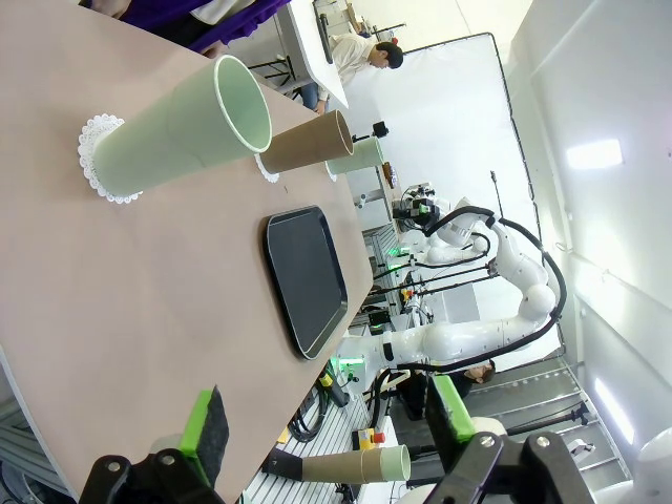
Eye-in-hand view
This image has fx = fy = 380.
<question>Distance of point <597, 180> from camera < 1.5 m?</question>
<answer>no</answer>
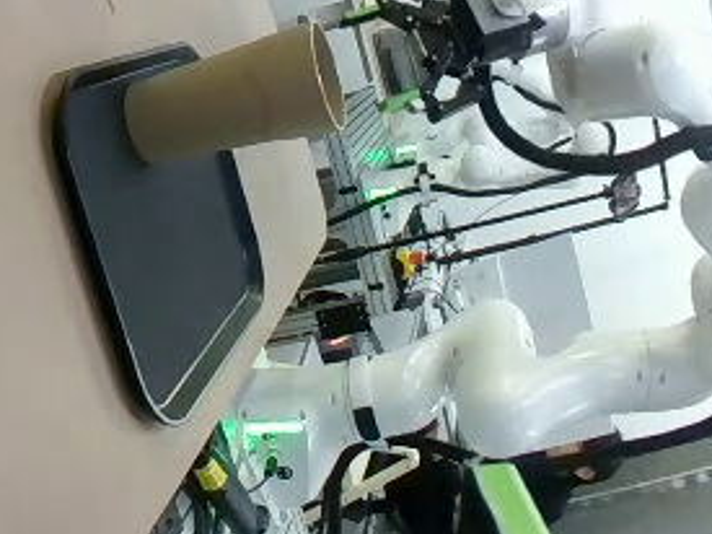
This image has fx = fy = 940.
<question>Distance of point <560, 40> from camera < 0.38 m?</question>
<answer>no</answer>
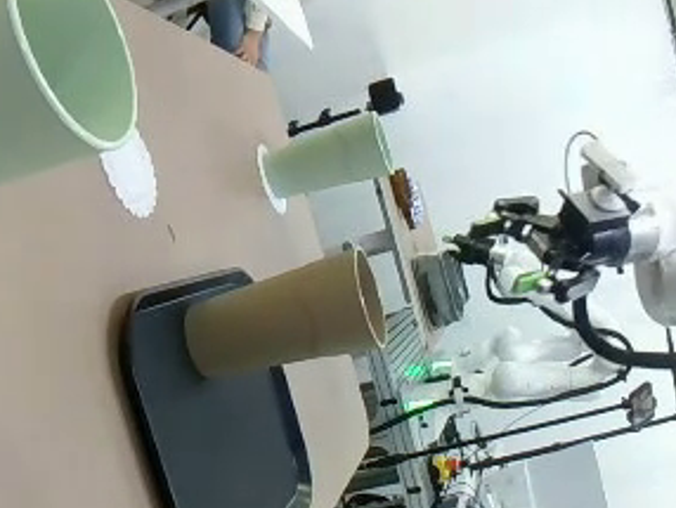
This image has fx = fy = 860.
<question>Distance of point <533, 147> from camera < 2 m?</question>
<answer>no</answer>
